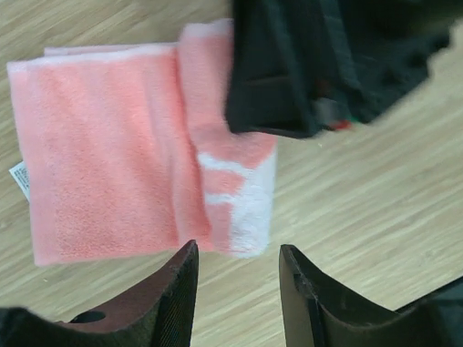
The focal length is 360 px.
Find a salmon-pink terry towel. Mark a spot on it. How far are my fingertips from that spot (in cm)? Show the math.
Where the fingertips would meet: pixel (241, 253), depth ≈ 14.9 cm
Salmon-pink terry towel: pixel (138, 168), depth ≈ 23.1 cm
Ahead = object depth − fingertip depth = 23.1 − 14.9 = 8.2 cm
Right of the fingertips ≈ -6.9 cm
Down from the fingertips ≈ -4.5 cm
Straight-line distance = √(ahead² + right² + down²) = √(8.2² + (-6.9)² + (-4.5)²) = 11.6 cm
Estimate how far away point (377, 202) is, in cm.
26.1
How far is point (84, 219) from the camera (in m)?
0.24
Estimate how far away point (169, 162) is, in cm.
22.4
